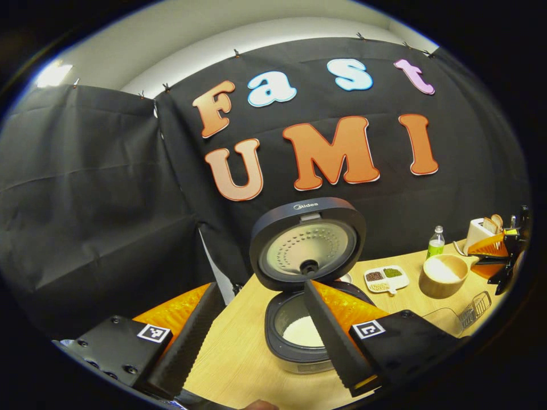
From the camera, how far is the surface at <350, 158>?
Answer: 65.2 centimetres
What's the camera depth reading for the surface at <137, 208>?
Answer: 66.4 centimetres
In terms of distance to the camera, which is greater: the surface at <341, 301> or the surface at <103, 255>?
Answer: The surface at <103, 255>
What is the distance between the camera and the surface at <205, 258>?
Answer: 107.0 centimetres
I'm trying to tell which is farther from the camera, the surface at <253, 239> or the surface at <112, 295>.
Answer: The surface at <112, 295>
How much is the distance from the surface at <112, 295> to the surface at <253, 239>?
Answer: 65.3 centimetres
